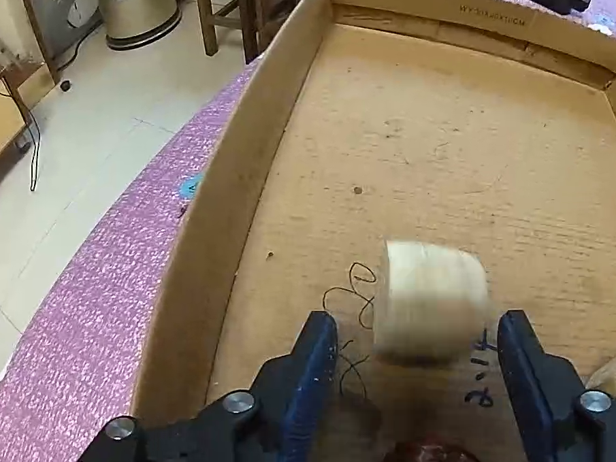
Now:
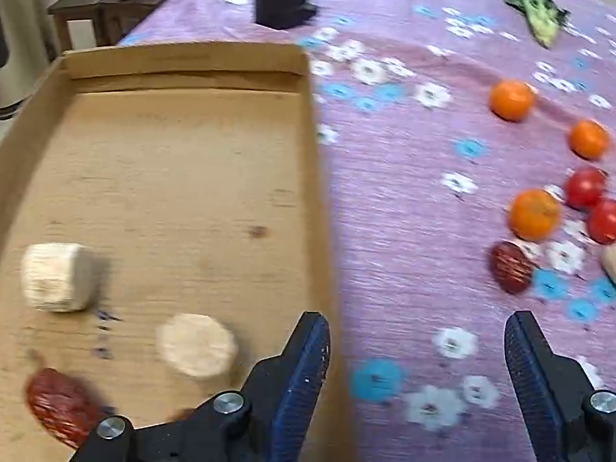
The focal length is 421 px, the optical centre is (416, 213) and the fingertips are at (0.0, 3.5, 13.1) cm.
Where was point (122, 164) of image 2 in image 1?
[430, 128]
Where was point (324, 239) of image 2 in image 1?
out of view
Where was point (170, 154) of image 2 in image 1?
[492, 129]
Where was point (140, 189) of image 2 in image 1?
[465, 166]
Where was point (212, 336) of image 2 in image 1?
out of view
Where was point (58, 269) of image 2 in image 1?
[463, 286]
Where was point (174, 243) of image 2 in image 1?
[533, 247]
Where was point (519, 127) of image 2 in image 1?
out of view
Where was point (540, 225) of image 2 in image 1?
out of view
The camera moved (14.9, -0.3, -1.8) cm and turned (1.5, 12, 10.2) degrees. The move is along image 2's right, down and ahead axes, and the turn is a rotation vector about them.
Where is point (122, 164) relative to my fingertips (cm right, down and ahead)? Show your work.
In image 1: (430, 128)
Lens distortion: too large to triangulate
Depth ≈ 21.8 cm
Right of the camera ≈ -18.6 cm
Down from the camera ≈ -3.1 cm
Offset = (right, down, depth) − fingertips = (-18.6, -3.1, 21.8) − (0.0, 3.5, 13.1) = (-18.6, -6.6, 8.7) cm
Would the fingertips close on that exact spot? no
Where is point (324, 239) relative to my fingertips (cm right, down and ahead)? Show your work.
In image 1: out of view, so can't triangulate
Depth ≈ 19.0 cm
Right of the camera = (x − centre x) × depth ÷ focal length = (324 − 416) × 19.0 ÷ 421 = -4.2 cm
Down from the camera = (y − centre y) × depth ÷ focal length = (239 − 213) × 19.0 ÷ 421 = 1.2 cm
Offset = (right, down, depth) − fingertips = (-4.2, 1.2, 19.0) − (0.0, 3.5, 13.1) = (-4.2, -2.3, 5.9) cm
Would the fingertips close on that exact spot? no
